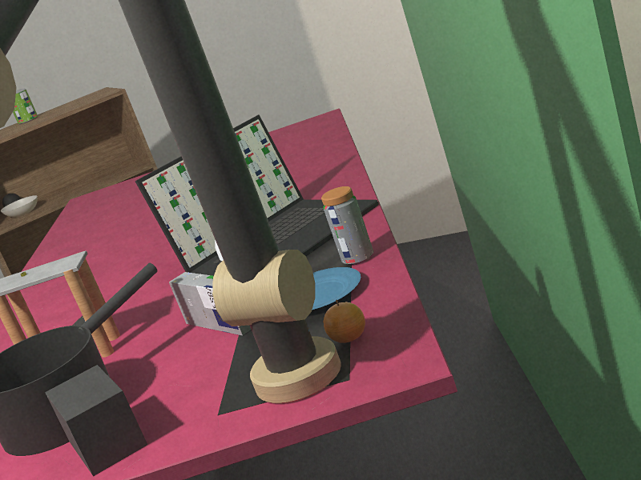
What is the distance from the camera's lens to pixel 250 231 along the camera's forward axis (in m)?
1.219

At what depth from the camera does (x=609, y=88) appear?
1.096m

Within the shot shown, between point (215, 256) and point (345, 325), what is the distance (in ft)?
2.075

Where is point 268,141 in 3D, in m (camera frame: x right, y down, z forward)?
(-0.117, -0.225, 2.066)

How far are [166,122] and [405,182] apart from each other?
1140mm

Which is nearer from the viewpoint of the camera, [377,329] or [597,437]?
[377,329]

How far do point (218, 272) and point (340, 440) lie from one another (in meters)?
1.660

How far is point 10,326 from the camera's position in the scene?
162.3 cm

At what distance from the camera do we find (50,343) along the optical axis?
5.040 ft

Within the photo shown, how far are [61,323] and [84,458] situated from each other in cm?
68.0

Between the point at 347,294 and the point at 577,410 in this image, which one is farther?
the point at 577,410

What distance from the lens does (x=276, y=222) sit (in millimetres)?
2005

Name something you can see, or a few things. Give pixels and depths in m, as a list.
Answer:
- jar (347, 226): 1.635 m
- box (96, 419): 1.259 m

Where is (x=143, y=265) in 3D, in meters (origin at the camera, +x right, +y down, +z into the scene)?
(-0.405, 0.058, 2.076)

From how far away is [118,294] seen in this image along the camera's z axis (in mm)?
1541

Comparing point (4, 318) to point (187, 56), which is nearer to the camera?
point (187, 56)

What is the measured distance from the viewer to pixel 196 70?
1147 mm

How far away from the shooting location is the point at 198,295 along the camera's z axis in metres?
1.584
